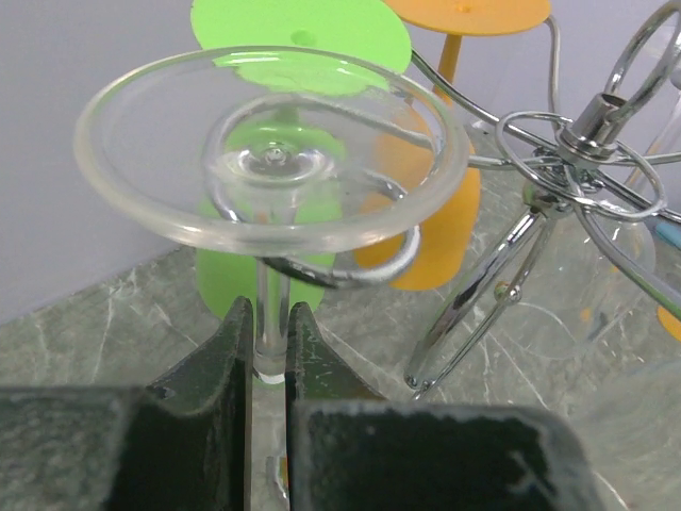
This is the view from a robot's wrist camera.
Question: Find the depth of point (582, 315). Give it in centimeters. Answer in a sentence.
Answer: Along the camera's viewing axis, point (582, 315) is 57.4 cm out.

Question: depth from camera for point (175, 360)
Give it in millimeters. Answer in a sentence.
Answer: The z-distance from the camera to point (175, 360) is 418 mm.

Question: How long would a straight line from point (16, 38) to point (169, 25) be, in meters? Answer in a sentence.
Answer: Point (16, 38) and point (169, 25) sit about 0.113 m from each other.

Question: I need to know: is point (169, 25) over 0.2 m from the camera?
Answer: Yes

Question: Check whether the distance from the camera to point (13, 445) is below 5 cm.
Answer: Yes

